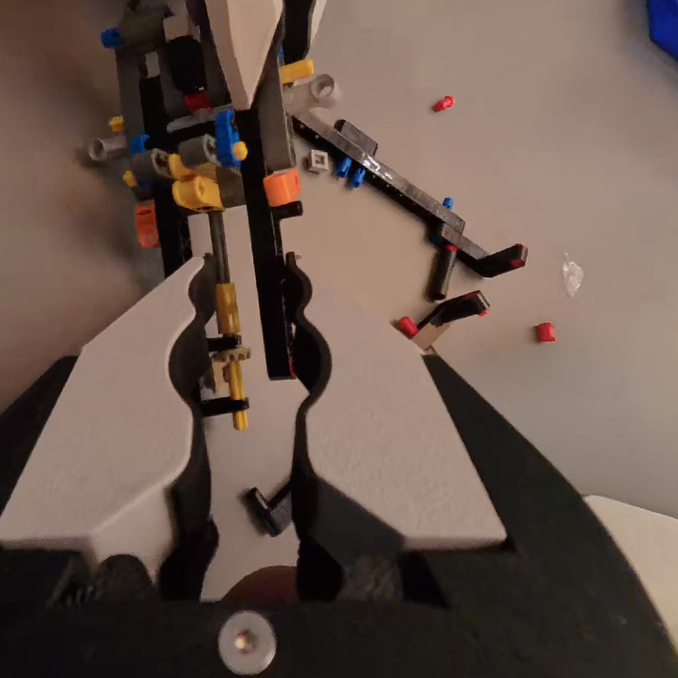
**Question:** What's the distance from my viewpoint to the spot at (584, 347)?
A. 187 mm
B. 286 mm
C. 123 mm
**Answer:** B.

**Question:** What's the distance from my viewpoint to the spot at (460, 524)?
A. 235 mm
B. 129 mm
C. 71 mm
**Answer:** C.

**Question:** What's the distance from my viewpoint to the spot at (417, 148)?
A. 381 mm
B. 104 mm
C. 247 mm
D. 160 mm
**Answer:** C.

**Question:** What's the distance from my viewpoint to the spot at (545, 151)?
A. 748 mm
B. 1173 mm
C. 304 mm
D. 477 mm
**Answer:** C.

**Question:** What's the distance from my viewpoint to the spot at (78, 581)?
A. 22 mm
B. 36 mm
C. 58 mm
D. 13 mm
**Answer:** C.

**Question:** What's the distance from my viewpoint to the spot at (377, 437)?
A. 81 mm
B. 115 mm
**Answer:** A.

